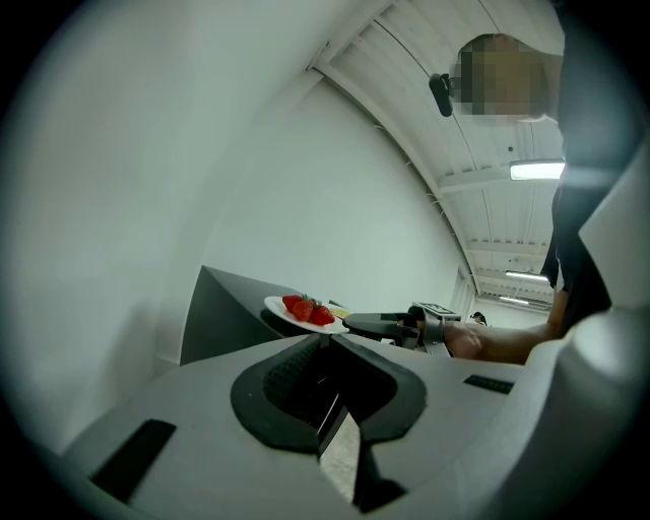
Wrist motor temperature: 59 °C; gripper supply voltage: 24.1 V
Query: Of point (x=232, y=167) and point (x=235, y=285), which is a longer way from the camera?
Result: Point (x=232, y=167), by depth.
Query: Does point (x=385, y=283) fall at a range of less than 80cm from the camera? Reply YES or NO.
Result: NO
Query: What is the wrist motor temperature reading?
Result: 59 °C
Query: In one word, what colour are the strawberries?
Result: Red
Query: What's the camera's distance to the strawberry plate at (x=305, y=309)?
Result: The strawberry plate at (x=305, y=309) sits about 22.1cm away.
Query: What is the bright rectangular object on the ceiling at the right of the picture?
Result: It is a ceiling light.
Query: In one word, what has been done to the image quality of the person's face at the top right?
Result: Pixelated
